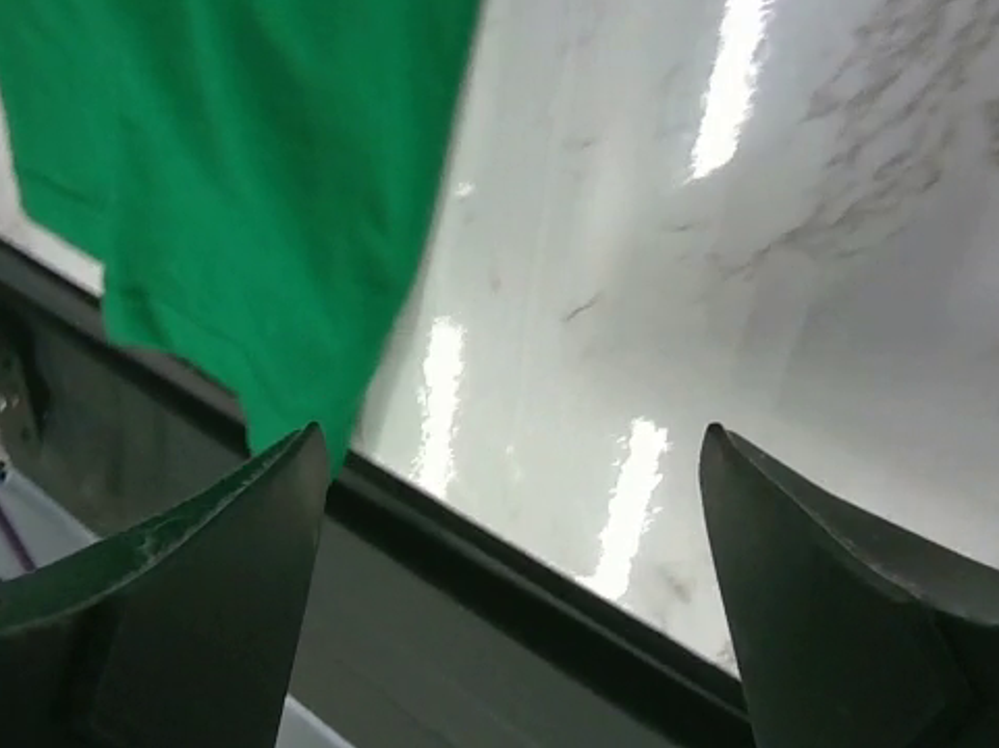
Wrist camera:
**Looking at this photo, what's the depth of the green cloth at pixel [227, 21]? A rough figure will do.**
19 cm

**How far laterally do the gripper fingers have to travel to be aligned with the green cloth at pixel [227, 21]? A rough figure will do.**
7 cm to the left

